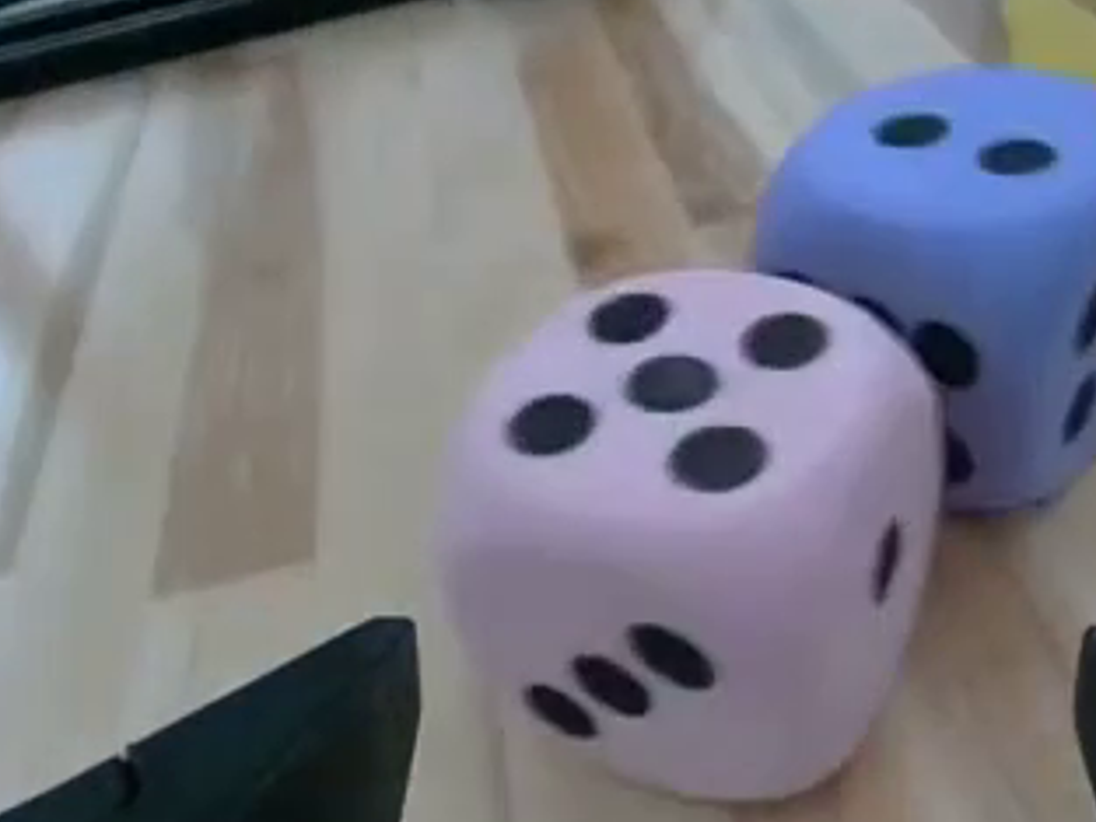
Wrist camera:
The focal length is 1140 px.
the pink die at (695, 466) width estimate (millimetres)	91
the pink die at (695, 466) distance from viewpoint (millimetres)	194
